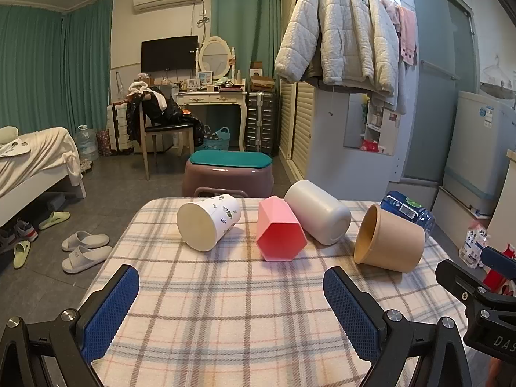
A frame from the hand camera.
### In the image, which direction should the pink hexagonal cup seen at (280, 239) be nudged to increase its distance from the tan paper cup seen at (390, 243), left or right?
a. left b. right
a

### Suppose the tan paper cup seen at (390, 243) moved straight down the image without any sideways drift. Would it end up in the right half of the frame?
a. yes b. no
a

